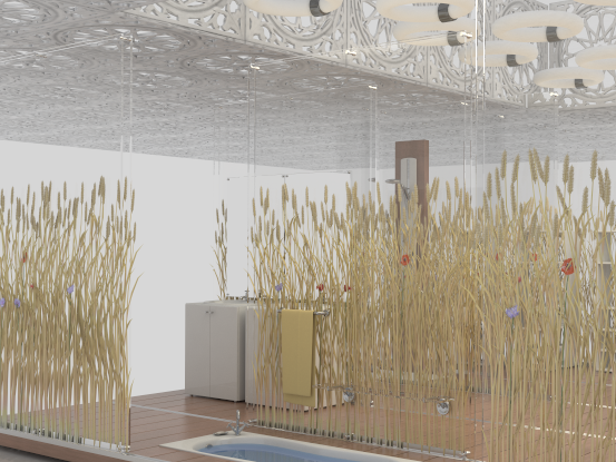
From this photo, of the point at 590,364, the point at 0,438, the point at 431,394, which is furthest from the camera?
the point at 0,438

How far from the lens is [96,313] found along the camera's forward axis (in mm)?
6246

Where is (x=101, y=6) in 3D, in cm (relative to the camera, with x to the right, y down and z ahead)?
(-129, -141, 620)

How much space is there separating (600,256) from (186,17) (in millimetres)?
3811

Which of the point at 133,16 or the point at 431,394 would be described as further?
the point at 133,16

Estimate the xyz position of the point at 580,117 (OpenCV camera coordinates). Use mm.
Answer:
(1153, -480, 4185)

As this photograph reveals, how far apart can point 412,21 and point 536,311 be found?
12.3 feet

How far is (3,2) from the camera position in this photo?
613 cm

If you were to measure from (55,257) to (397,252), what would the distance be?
225cm

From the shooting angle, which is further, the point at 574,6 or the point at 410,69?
the point at 410,69

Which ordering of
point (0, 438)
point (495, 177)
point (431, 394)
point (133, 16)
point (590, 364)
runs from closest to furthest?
1. point (590, 364)
2. point (495, 177)
3. point (431, 394)
4. point (133, 16)
5. point (0, 438)

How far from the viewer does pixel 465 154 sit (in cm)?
599

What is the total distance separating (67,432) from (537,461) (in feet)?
11.0

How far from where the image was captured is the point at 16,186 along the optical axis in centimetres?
683

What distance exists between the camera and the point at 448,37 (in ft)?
19.9

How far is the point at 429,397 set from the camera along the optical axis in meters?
5.89

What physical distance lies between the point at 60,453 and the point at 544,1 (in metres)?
4.24

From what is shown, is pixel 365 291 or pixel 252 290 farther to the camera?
pixel 252 290

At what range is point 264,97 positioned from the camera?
23.1 ft

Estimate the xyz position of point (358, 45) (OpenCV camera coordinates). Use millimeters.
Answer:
(425, -1579, 8413)

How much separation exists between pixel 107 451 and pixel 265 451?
101cm

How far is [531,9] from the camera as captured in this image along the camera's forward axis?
434 cm

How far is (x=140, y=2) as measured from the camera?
20.0 feet
